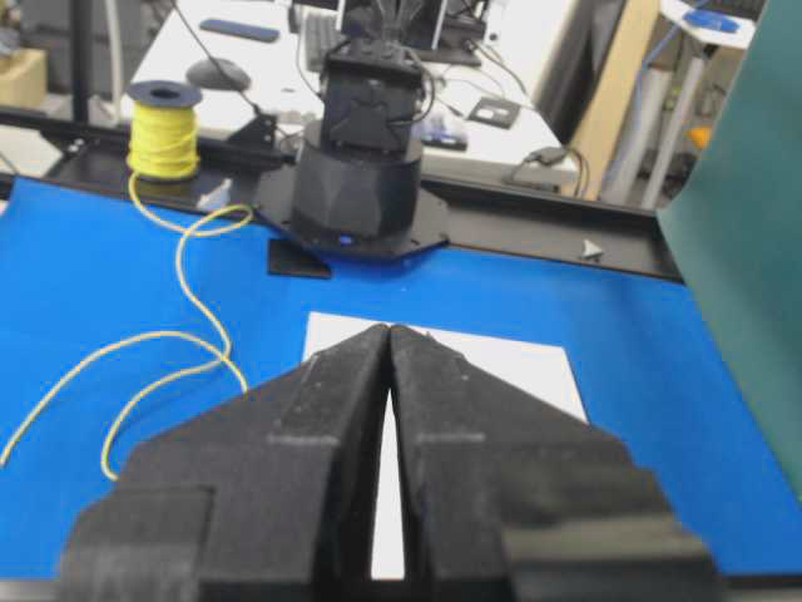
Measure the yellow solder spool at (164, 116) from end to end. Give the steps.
Physical span ~ 10.0 cm
Edges: (163, 182), (165, 81)
Apparent span = sqrt((165 - 163)**2 + (182 - 81)**2) = 101 px
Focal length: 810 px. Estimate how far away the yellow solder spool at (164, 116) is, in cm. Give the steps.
Distance = focal length * physical span / apparent span = 810 * 10.0 / 101 = 80.2 cm
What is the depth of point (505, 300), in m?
0.70
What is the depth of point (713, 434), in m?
0.58
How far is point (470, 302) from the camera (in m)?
0.69
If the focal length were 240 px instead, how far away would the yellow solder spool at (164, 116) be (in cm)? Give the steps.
Distance = focal length * physical span / apparent span = 240 * 10.0 / 101 = 23.8 cm
